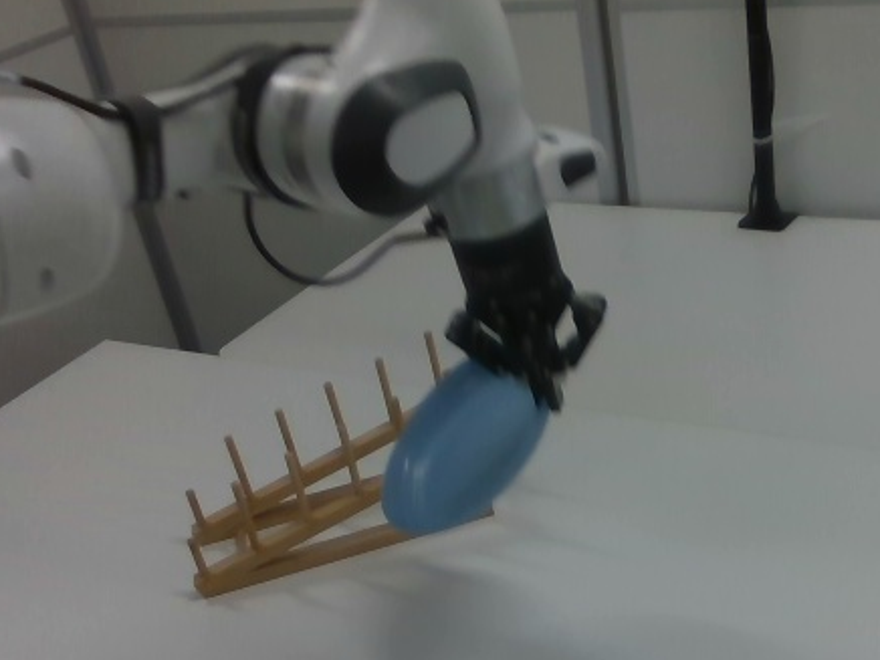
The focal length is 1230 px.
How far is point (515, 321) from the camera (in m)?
0.934
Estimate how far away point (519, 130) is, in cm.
82.9
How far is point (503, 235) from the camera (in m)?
0.882
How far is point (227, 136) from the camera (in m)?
0.783
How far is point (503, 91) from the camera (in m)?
0.803
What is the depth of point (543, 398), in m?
0.981
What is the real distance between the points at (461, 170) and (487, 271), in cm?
8.3
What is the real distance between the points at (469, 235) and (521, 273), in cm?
4.9
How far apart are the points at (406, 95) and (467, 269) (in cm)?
17.2
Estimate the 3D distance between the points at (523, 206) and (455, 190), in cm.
4.9
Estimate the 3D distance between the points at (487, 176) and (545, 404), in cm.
21.9
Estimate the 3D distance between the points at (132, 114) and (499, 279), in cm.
26.7
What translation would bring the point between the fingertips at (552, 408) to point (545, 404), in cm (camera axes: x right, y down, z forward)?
-0.4, -0.3, -1.3
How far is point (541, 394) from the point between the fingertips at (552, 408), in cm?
2.3
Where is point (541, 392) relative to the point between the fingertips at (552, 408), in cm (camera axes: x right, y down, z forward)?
-0.7, -1.2, -2.2
